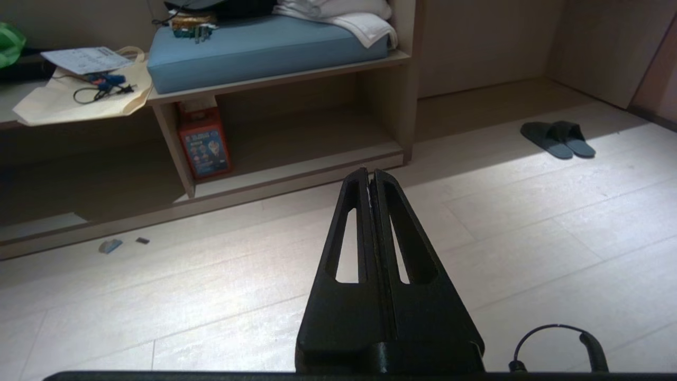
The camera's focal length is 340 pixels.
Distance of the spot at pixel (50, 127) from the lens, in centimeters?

130.1 centimeters

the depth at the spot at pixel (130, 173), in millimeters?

1260 millimeters

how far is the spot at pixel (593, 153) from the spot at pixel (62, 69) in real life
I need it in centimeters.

190.6 centimeters

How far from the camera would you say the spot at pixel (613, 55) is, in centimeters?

163.5 centimeters

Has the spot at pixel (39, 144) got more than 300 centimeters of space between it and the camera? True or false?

false

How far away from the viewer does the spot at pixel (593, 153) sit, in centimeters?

137.2 centimeters

